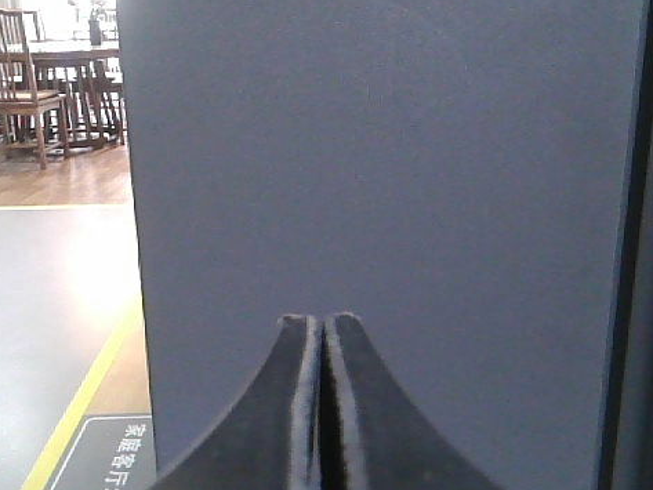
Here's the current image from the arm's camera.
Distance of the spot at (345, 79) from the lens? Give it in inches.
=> 19.7 inches
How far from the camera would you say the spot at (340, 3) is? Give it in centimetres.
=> 48.1 centimetres
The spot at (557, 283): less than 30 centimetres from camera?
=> No
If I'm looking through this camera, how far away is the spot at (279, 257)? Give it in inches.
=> 21.5 inches
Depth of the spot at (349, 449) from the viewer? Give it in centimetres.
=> 7.9 centimetres
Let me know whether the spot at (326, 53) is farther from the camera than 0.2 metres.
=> Yes
